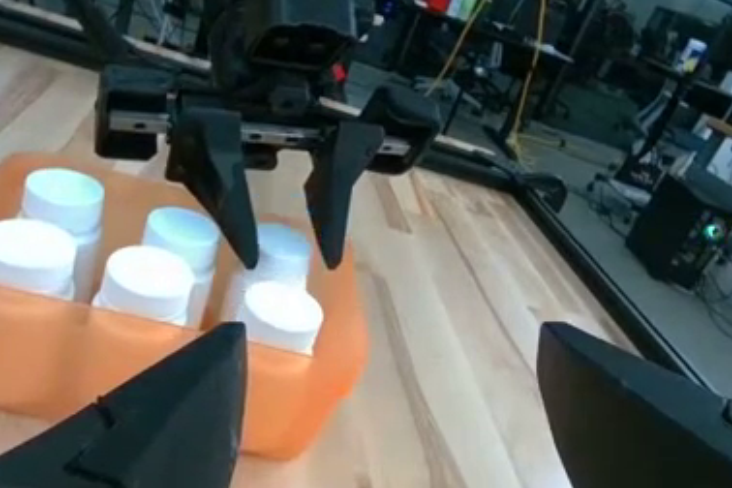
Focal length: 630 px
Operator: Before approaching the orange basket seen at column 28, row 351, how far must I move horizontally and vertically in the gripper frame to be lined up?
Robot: left 0.134 m, down 0.067 m
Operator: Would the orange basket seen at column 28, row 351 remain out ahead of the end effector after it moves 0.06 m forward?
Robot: yes
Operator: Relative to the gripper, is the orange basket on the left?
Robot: yes
